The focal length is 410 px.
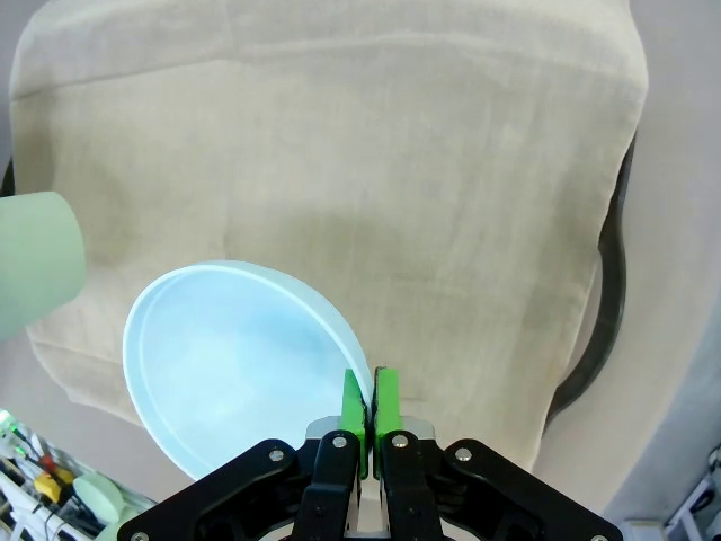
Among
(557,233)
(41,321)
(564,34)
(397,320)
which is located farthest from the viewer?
(41,321)

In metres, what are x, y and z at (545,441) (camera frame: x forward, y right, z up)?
(0.247, 0.126, -0.111)

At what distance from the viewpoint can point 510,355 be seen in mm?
222

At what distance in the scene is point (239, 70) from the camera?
7.62 inches

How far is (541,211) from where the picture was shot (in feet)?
0.625

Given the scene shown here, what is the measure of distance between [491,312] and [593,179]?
8.9 centimetres

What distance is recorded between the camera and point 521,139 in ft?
0.592

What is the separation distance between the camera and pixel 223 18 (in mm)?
177

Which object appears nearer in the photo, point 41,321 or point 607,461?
point 607,461

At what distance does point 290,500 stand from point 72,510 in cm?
95.1

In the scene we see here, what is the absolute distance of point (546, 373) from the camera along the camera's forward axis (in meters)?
0.214

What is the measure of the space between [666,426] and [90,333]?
1.734m

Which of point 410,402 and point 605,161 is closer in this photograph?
point 605,161

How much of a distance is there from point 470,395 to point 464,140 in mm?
145

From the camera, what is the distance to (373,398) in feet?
0.430

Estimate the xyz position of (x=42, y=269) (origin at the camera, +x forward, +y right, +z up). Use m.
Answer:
(0.160, -0.158, 0.005)

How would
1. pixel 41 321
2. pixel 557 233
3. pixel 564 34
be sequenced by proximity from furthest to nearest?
pixel 41 321 > pixel 557 233 > pixel 564 34

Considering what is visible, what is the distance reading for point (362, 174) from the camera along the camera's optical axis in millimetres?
202

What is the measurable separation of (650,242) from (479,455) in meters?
0.176

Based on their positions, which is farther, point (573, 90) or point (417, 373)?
point (417, 373)

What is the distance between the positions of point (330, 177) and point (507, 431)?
0.181 meters

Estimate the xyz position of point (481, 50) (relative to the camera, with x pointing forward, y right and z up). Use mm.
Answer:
(167, 56, 108)

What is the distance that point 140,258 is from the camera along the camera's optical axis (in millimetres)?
246
